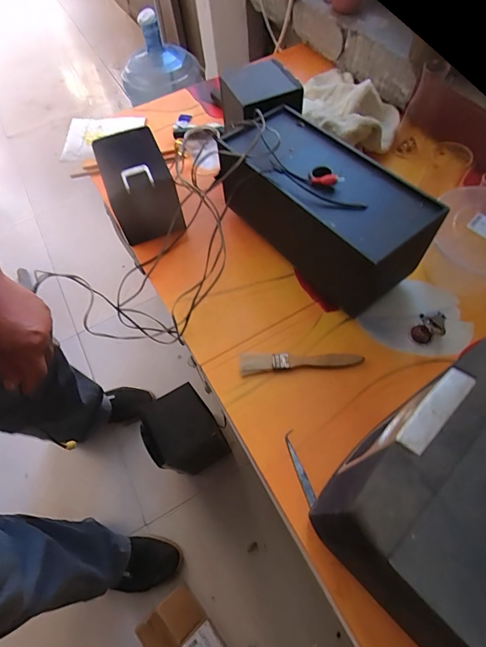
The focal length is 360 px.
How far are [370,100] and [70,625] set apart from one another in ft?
3.810

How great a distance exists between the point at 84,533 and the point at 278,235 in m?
0.681

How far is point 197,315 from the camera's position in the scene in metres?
0.504

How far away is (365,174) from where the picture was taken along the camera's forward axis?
0.416m

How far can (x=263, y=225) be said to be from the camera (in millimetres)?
529

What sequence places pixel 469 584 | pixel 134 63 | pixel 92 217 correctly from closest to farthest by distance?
pixel 469 584
pixel 134 63
pixel 92 217

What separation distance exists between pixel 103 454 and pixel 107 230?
1037 millimetres

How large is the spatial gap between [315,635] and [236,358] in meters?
0.658

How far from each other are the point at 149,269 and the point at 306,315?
25.0cm

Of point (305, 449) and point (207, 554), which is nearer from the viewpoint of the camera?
point (305, 449)

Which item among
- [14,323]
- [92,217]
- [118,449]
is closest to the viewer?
[14,323]

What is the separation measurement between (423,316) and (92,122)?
71.1 cm

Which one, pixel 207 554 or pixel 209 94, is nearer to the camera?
pixel 209 94

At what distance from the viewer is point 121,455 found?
35.98 inches

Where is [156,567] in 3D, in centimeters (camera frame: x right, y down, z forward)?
(-18.4, 52.3, 76.6)

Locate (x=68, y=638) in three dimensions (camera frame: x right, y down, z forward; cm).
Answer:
(-36.5, 65.8, 74.6)

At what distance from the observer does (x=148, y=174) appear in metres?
0.499

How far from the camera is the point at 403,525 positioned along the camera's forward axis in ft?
0.582

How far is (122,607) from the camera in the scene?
30.26 inches

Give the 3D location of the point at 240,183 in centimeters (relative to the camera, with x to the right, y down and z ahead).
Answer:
(-0.3, -19.4, 49.5)

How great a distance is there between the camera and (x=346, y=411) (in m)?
0.424

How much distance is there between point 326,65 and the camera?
733 mm
